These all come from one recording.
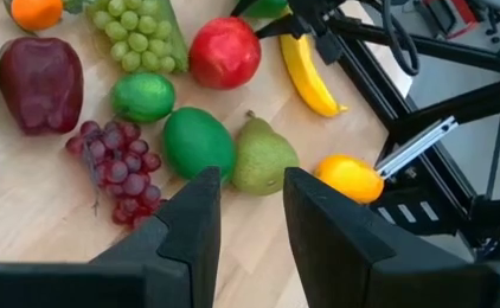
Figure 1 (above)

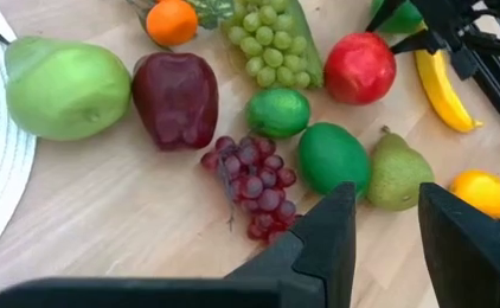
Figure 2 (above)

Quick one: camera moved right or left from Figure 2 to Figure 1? Right
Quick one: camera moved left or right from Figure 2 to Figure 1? Right
